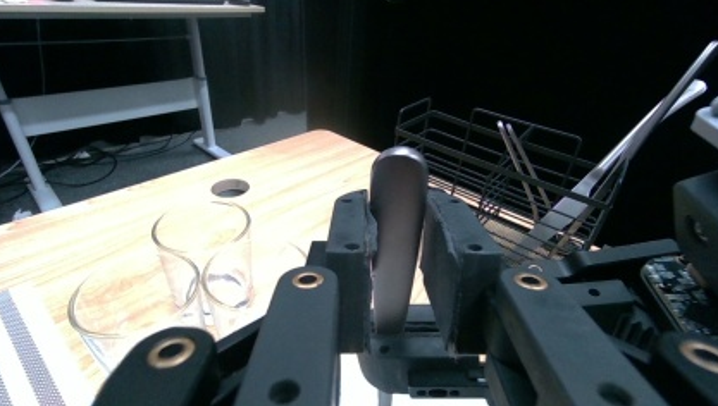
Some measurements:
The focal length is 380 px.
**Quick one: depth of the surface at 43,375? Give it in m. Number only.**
0.27

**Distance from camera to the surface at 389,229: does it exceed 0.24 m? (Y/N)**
N.

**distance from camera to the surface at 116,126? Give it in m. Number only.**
1.89

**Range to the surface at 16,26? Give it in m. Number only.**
1.37

